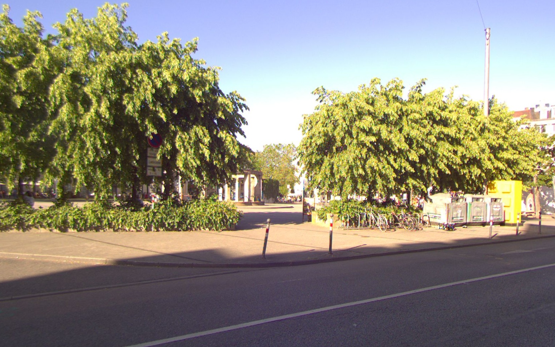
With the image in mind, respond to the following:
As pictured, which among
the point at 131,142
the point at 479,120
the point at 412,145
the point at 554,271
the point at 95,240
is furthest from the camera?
the point at 479,120

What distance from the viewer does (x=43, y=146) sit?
570 inches

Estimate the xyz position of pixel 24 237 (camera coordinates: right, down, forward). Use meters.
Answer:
(-7.58, 1.85, 10.54)

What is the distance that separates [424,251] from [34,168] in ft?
44.6

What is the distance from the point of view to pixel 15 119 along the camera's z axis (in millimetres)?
11950

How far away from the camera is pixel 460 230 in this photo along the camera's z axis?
14952 millimetres

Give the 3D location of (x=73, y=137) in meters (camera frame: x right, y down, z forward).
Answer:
(-6.87, -1.15, 12.02)

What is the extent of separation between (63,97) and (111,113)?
1526 millimetres

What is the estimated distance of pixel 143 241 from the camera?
34.3 ft

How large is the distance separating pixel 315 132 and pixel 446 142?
267 inches

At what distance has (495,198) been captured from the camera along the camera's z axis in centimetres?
1880

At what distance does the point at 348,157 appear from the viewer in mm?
15081

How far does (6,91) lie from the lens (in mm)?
11926

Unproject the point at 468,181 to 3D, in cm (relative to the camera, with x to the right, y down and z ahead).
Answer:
(1093, 46, 1984)

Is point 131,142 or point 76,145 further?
point 131,142

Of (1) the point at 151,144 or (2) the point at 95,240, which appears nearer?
(2) the point at 95,240

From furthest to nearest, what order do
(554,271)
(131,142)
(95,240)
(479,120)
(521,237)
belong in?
(479,120) → (521,237) → (131,142) → (95,240) → (554,271)

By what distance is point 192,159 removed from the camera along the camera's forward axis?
13.1m

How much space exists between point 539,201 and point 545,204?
0.85m

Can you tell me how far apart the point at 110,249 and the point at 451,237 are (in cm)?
1145

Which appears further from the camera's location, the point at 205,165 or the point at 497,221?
the point at 497,221

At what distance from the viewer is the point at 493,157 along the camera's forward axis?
19.8m

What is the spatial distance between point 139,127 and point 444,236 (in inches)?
467
